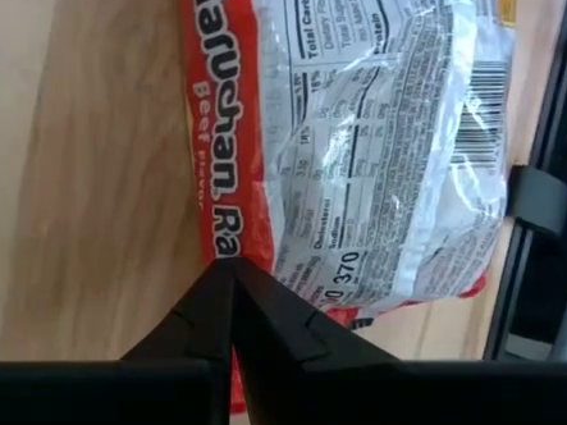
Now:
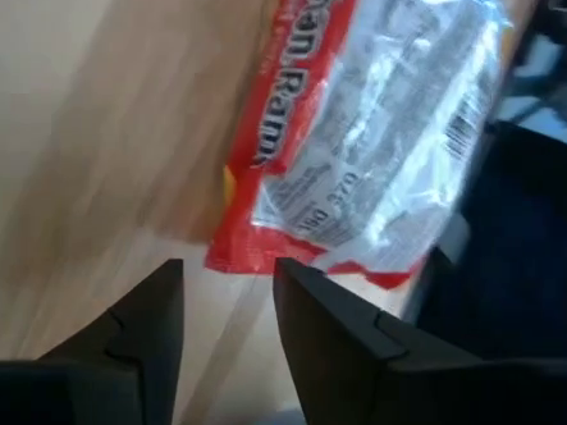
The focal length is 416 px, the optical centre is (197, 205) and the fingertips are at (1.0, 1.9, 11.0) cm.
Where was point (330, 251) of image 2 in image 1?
[366, 307]
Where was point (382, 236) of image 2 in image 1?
[417, 283]
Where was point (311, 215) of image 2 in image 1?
[325, 296]
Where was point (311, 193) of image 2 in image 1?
[314, 281]
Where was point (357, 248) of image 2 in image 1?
[394, 301]
